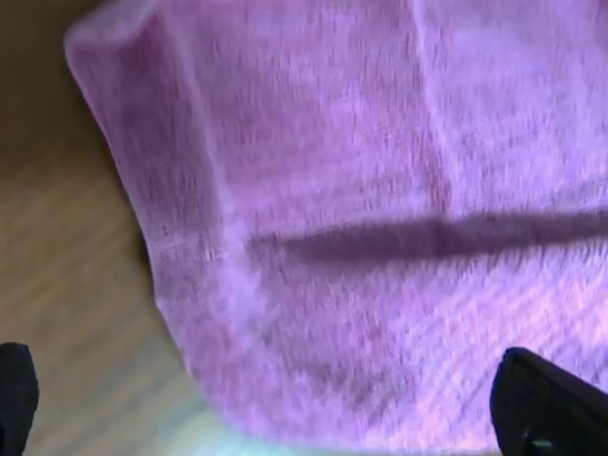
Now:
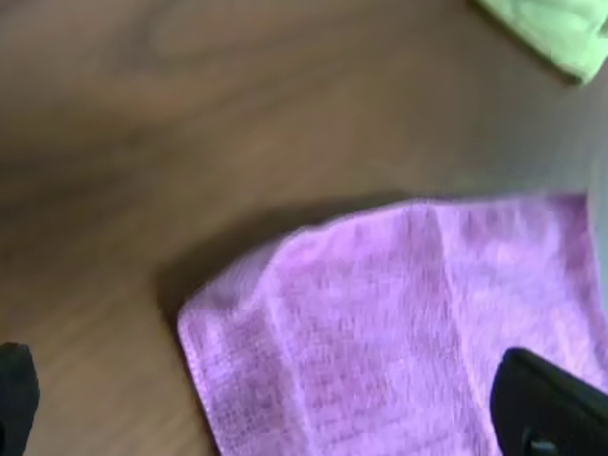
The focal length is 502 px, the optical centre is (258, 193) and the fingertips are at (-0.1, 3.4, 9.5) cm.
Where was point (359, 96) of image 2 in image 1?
out of view
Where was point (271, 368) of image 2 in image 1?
[172, 100]
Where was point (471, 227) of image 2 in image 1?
out of view
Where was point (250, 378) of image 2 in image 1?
[151, 112]
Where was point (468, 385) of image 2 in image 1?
[431, 131]
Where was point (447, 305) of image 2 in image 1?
[409, 43]
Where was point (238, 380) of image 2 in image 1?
[140, 114]
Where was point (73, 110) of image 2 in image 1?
out of view
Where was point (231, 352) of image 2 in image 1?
[129, 84]
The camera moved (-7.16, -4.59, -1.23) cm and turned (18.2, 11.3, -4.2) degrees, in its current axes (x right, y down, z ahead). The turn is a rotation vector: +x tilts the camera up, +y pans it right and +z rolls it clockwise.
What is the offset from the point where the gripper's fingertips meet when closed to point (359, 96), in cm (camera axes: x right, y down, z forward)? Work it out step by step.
In image 1: out of view, so can't triangulate
Depth by eye: about 28.6 cm
Right of the camera = (x - centre x) * depth / focal length = (359 - 258) * 28.6 / 502 = 5.8 cm
Down from the camera = (y - centre y) * depth / focal length = (96 - 193) * 28.6 / 502 = -5.5 cm
Offset = (right, down, depth) - fingertips = (5.8, -5.5, 28.6) - (-0.1, 3.4, 9.5) = (5.9, -8.9, 19.1) cm
Is that point where the fingertips would close? no
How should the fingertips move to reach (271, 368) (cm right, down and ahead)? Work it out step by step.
In image 1: (172, 100)
Lens distortion: small
With the camera's turn undone = (172, 100) rotated by (-18.2, -11.3, 4.2) degrees = (67, 250)
Shift in x = 67 - 271 = -204 px
Pixels from centre = 67 - 258 = -191 px
Depth = (focal length * move right - pixels from centre * move ahead) / shift = (502 * (-7.16) - (-191) * (-1.23)) / (-204) = (-3594.32 - 234.93) / (-204) = -3829.25 / (-204) = 18.8 cm
Right of the camera = (x - centre x) * depth / focal length = (271 - 258) * 18.8 / 502 = 0.5 cm
Down from the camera = (y - centre y) * depth / focal length = (368 - 193) * 18.8 / 502 = 6.6 cm
Offset = (right, down, depth) - fingertips = (0.5, 6.6, 18.8) - (-0.1, 3.4, 9.5) = (0.6, 3.2, 9.3) cm
Is that point where the fingertips would close? no
